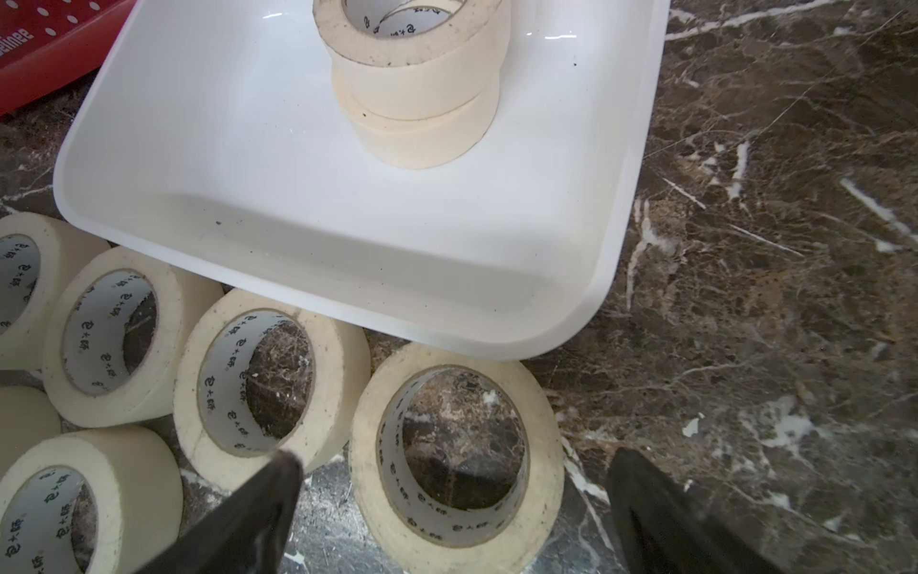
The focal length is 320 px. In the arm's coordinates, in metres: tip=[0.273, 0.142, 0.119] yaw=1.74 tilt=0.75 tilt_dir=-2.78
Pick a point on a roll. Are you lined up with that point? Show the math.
Roll: at (431, 536)
Going straight down, the gripper lands at: (489, 422)
Gap right in the picture ≈ -0.026 m
Gap up in the picture ≈ -0.047 m
Picture right, in the arm's axes = (cos(yaw), sin(yaw)) = (cos(1.74), sin(1.74)) = (-0.168, 0.986)
Picture up, in the arm's axes = (-sin(yaw), cos(yaw)) = (-0.986, -0.168)
Move = gap right * picture right + gap up * picture up = -0.026 * (-0.168, 0.986) + (-0.047) * (-0.986, -0.168) = (0.051, -0.018) m
New position = tip + move = (0.273, 0.142) + (0.051, -0.018) = (0.324, 0.124) m
Distance to move = sqrt(0.051^2 + (-0.018)^2) = 0.054 m
Lined up (within 0.02 m)? 0.054 >= 0.02, so no
